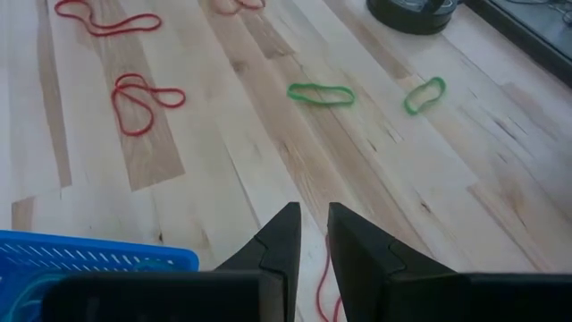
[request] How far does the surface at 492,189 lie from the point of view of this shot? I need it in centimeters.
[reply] Approximately 28.6cm.
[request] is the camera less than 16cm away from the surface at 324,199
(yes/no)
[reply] No.
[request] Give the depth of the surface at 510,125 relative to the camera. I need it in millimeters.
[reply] Approximately 335mm.
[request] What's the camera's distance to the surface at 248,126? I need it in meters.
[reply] Approximately 0.296m.
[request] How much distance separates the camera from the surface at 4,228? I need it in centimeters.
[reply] Approximately 22.2cm.
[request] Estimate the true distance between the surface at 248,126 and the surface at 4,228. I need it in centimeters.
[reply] Approximately 21.3cm.
